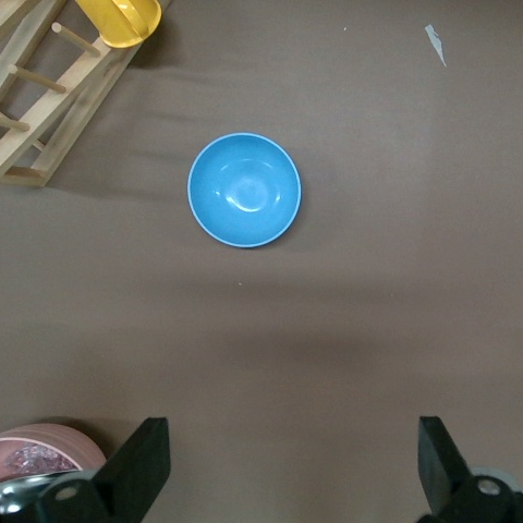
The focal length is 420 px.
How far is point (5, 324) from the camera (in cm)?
57.9
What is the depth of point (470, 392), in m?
0.604
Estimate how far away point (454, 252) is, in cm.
57.1
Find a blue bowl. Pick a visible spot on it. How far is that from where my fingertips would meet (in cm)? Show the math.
Where the fingertips would meet: pixel (295, 425), depth ≈ 16.4 cm
Blue bowl: pixel (244, 185), depth ≈ 54.1 cm
Ahead = object depth − fingertip depth = 54.1 − 16.4 = 37.7 cm
Right of the fingertips ≈ -8.8 cm
Down from the fingertips ≈ -16.5 cm
Straight-line distance = √(ahead² + right² + down²) = √(37.7² + (-8.8)² + (-16.5)²) = 42.1 cm
